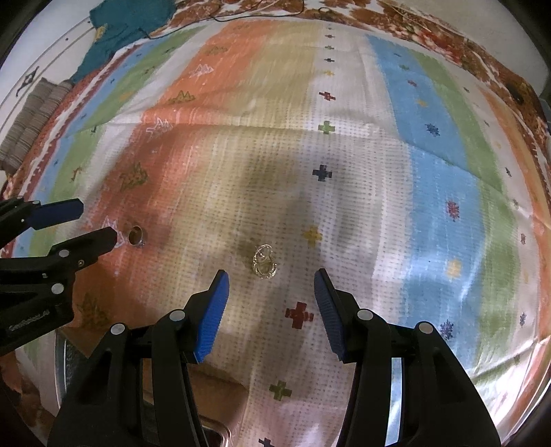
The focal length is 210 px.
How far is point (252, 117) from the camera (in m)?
0.199
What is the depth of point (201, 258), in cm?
15.6
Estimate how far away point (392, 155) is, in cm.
17.2
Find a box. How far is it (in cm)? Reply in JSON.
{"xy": [220, 388], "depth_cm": 11.9}
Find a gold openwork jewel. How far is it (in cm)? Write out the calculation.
Position in the image: (264, 261)
Edge pixels: (258, 247), (268, 278)
Size in the image = sqrt((268 - 258)^2 + (278 - 247)^2) = 33 px
True size: about 2.4 cm
Depth = focal length * true size / size in the image = 210 * 2.4 / 33 = 15.3 cm
